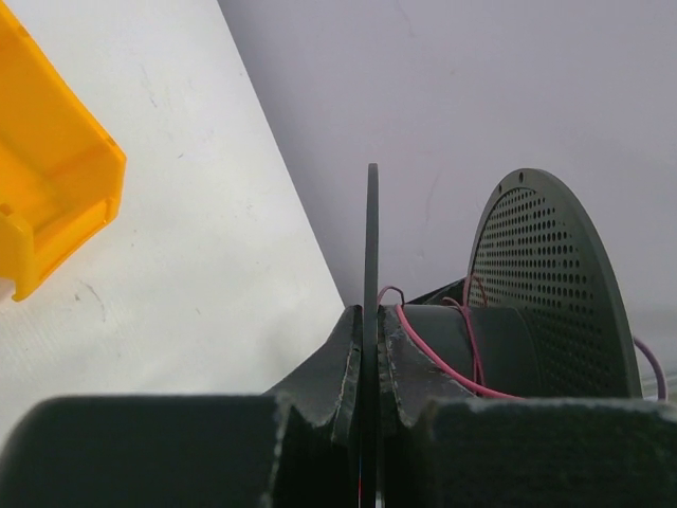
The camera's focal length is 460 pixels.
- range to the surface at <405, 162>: 85 centimeters.
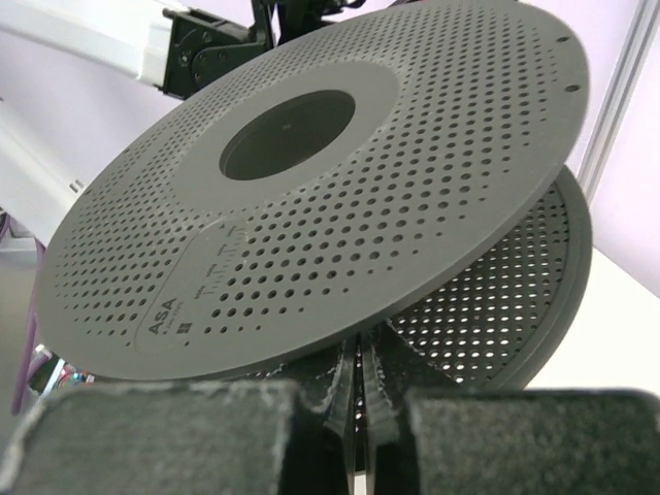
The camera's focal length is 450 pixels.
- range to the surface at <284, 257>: 11 centimeters.
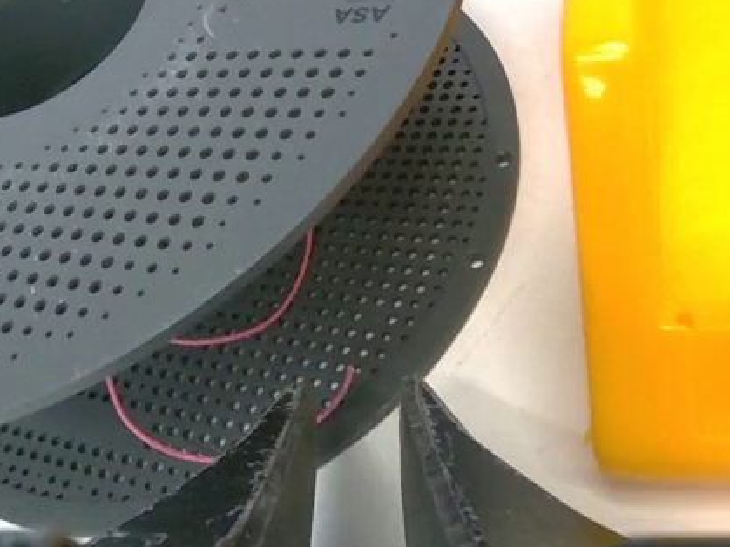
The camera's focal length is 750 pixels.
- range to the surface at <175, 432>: 18 centimeters.
